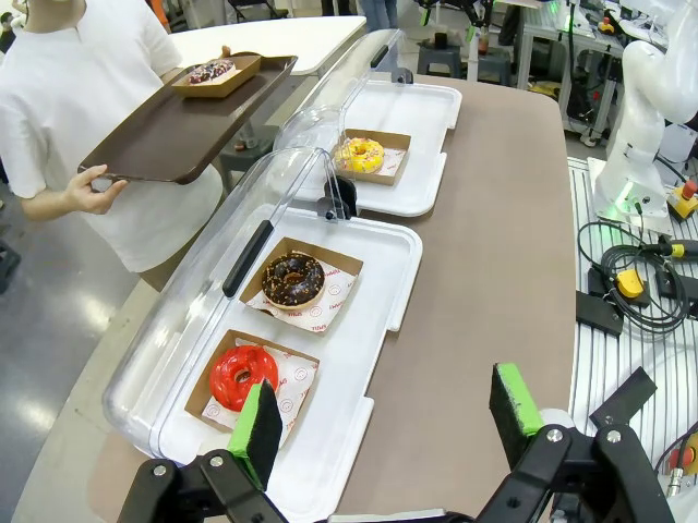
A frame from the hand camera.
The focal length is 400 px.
Operator: Would you say the chocolate sprinkled donut at (295, 278) is wider than 4 centimetres?
Robot: Yes.
Operator: need distance the chocolate sprinkled donut at (295, 278) to the red-glazed donut at (245, 365)
I need it in centimetres. Round it. Answer in a sentence.
Robot: The red-glazed donut at (245, 365) lies at a distance from the chocolate sprinkled donut at (295, 278) of about 15 centimetres.
Operator: Which of these two is further from the camera: the chocolate sprinkled donut at (295, 278), the brown cardboard box at (200, 397)? Answer in a sentence.
Robot: Of the pair the chocolate sprinkled donut at (295, 278) and the brown cardboard box at (200, 397), the one farther out is the chocolate sprinkled donut.
